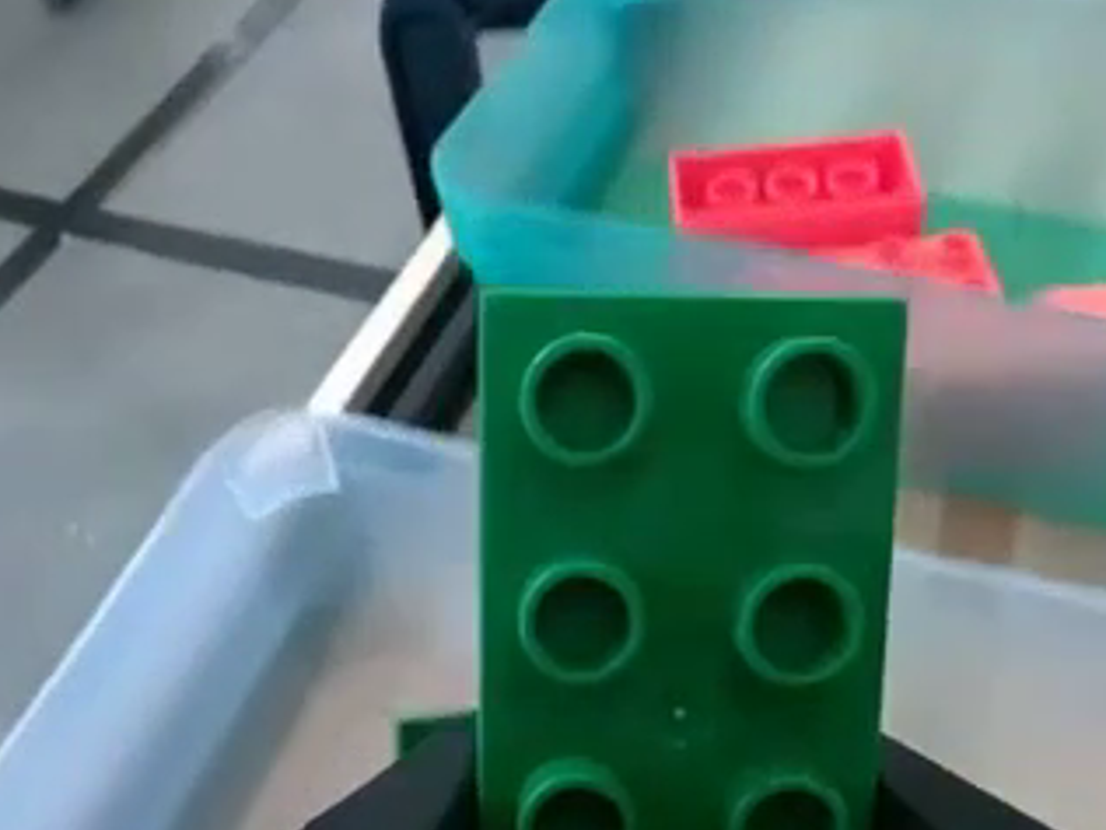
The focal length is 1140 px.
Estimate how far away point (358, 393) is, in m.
0.29
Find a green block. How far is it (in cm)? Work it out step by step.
Position in the image: (684, 415)
Endpoints: (480, 684), (879, 692)
Size in the image = √((879 − 480)² + (692 − 684)²) = 399 px
Real size ≈ 3.1 cm
Depth = focal length × real size ÷ size in the image = 1140 × 3.1 ÷ 399 = 8.9 cm
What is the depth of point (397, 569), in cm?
24.7
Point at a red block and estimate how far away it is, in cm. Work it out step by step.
Position in the image: (824, 194)
Endpoints: (674, 207), (918, 185)
Size in the image = √((918 − 674)² + (207 − 185)²) = 245 px
Real size ≈ 6.5 cm
Depth = focal length × real size ÷ size in the image = 1140 × 6.5 ÷ 245 = 30.2 cm
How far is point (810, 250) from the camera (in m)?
0.29
